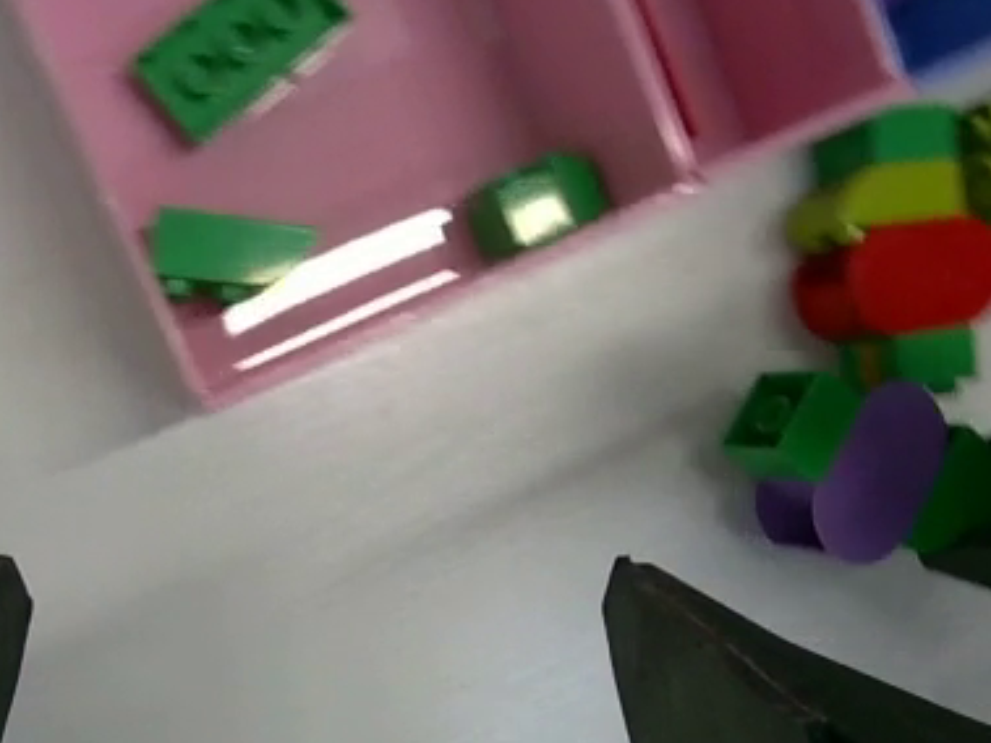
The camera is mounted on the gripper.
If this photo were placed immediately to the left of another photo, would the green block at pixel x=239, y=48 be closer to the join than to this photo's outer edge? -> no
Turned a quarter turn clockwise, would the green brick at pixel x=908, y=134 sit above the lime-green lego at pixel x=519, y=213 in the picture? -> no
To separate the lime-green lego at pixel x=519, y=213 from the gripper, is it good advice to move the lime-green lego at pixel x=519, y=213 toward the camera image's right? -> yes
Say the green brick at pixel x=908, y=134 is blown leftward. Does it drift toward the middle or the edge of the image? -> the middle
